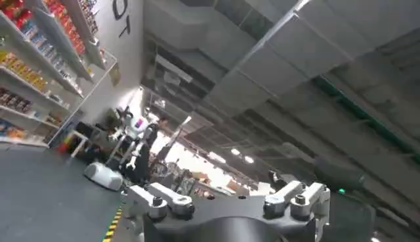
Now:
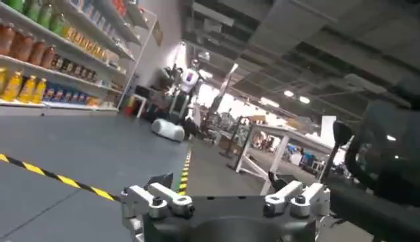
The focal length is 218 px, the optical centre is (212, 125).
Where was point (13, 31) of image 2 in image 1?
out of view
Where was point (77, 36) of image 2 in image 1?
[16, 62]
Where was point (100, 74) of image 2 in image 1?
[35, 105]
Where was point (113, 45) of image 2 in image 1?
[60, 78]
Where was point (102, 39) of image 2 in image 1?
[47, 70]
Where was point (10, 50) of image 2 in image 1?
out of view
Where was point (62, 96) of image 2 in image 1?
out of view
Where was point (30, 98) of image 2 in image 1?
out of view
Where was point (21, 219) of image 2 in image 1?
out of view
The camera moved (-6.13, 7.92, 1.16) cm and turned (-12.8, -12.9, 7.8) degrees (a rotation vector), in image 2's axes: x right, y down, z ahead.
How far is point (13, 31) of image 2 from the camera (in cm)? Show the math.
Match in image 1: out of view, so can't triangulate
Depth by eye ≈ 162.0 cm
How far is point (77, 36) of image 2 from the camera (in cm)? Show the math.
Match in image 1: (16, 62)
Lens distortion: small
Without the rotation = (16, 62) rotated by (12.8, 12.9, -7.8) degrees = (72, 43)
Parallax in y = 43 - 36 = 7 px, too small to triangulate
Depth by eye ≈ 230.1 cm
